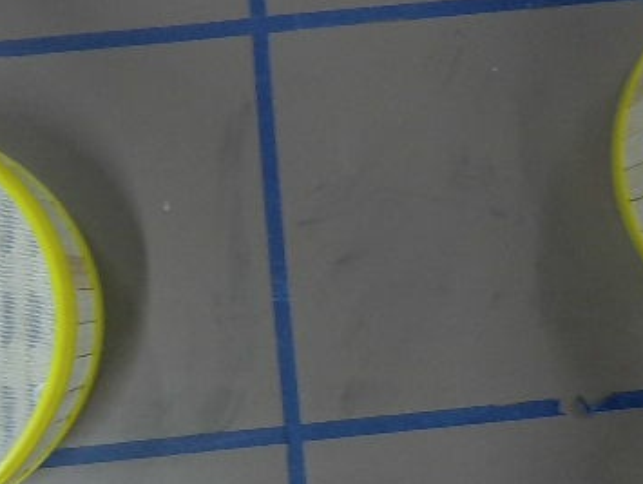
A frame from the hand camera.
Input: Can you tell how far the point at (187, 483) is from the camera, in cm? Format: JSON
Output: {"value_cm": 47.5}
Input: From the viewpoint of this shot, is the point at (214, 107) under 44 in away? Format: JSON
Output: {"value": true}
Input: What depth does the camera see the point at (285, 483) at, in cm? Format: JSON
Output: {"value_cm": 47.6}
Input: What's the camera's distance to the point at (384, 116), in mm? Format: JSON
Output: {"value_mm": 490}
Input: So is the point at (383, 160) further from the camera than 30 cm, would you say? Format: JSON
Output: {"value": true}
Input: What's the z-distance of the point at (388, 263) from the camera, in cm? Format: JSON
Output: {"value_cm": 48.5}
